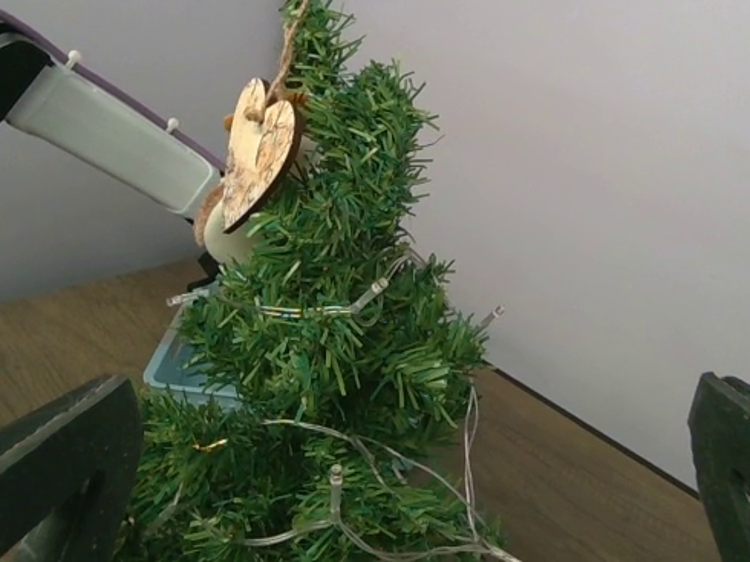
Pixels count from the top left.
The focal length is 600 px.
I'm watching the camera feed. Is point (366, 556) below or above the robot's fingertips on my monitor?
In the picture, point (366, 556) is below the robot's fingertips.

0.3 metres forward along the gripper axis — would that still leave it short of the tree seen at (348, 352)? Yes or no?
No

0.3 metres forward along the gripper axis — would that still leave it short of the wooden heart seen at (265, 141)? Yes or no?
No

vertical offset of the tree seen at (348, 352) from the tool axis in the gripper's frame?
The up/down offset of the tree seen at (348, 352) from the tool axis, in the gripper's frame, is 0.099 metres down.

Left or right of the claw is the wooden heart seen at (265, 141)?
left

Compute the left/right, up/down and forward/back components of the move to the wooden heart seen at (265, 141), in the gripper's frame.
The gripper should go 0.070 metres to the left, 0.025 metres down and 0.196 metres forward.

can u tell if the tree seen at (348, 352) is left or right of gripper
That's left.

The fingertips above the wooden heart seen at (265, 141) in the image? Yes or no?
No.

